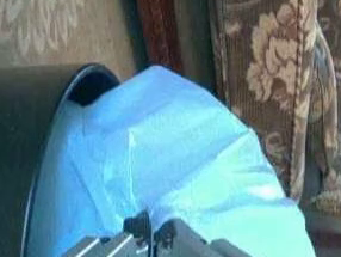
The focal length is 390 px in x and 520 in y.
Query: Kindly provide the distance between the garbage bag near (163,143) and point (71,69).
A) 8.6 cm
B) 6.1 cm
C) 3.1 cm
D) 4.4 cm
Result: A) 8.6 cm
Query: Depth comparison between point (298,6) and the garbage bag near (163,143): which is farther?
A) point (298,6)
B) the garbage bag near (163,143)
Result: A) point (298,6)
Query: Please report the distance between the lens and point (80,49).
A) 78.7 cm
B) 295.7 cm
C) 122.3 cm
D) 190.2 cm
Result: A) 78.7 cm
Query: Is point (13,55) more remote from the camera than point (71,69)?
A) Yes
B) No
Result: A) Yes
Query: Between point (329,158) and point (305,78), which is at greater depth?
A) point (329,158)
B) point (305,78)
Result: A) point (329,158)
